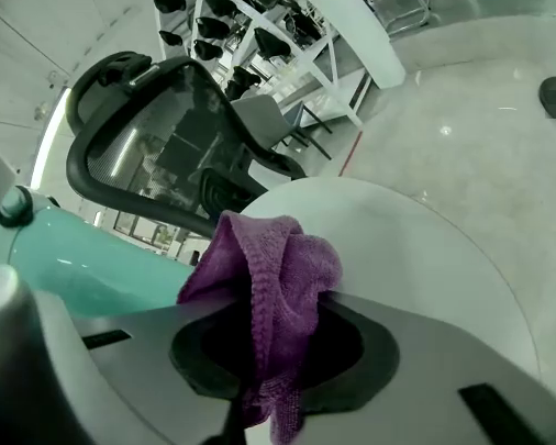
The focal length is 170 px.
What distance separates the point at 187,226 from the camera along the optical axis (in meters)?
0.376

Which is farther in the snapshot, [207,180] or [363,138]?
[363,138]

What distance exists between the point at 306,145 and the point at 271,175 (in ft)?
4.183

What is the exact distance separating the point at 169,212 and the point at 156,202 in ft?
0.117

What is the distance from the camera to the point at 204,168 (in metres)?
0.449

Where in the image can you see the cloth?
(265, 267)

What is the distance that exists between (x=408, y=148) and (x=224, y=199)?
3.261 feet

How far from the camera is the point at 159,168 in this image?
1.136 feet

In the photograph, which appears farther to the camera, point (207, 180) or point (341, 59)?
point (341, 59)

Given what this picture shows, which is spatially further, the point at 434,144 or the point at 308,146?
the point at 308,146

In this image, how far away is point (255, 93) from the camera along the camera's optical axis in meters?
1.223

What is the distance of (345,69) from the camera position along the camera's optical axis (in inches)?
45.29

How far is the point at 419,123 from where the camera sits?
0.703m

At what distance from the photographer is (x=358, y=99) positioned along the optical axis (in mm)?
1029

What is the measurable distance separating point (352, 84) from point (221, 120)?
132.3cm

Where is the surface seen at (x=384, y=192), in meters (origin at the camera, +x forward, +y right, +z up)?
(0.107, 0.077, 0.020)

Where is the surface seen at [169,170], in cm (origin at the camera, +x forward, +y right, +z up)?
(36.8, -27.4, 12.4)

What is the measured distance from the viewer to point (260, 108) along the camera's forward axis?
0.830 meters
